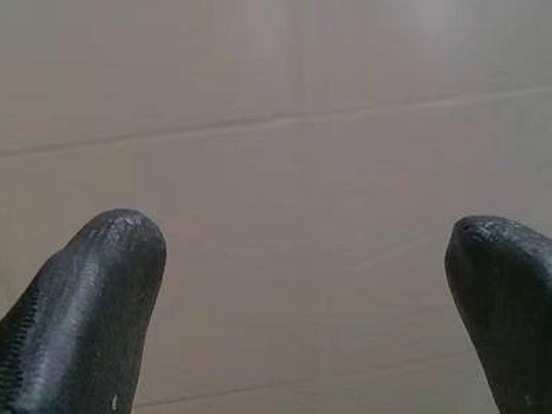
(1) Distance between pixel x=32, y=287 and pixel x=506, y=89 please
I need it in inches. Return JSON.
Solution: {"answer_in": 12.2}
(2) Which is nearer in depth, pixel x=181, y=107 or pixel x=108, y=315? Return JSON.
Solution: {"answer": "pixel x=108, y=315"}
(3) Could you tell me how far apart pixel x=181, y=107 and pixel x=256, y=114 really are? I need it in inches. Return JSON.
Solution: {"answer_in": 1.6}
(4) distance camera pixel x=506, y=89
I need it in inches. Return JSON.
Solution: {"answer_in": 12.7}
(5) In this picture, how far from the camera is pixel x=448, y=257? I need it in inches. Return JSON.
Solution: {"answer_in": 4.0}
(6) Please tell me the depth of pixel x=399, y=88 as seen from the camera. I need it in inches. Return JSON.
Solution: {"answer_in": 12.3}
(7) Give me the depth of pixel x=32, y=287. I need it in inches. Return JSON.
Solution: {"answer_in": 2.9}
